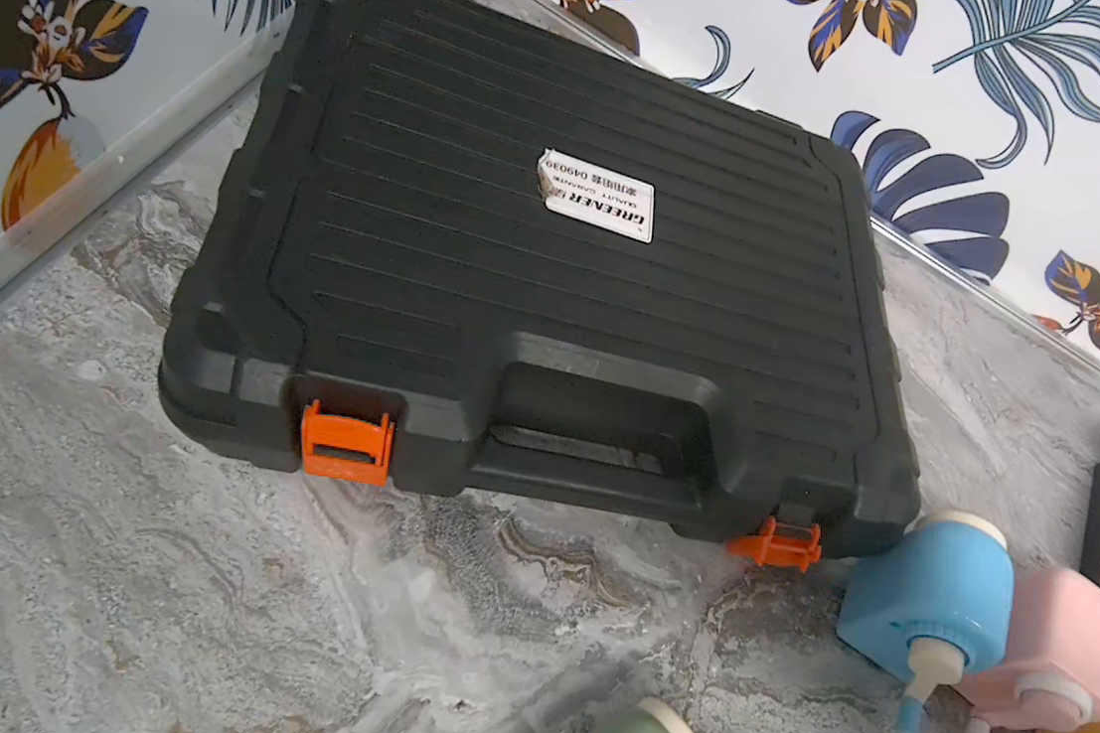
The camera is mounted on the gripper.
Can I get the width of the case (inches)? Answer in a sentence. I'd put it at 13.8 inches.
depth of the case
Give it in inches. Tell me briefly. About 12.7 inches.
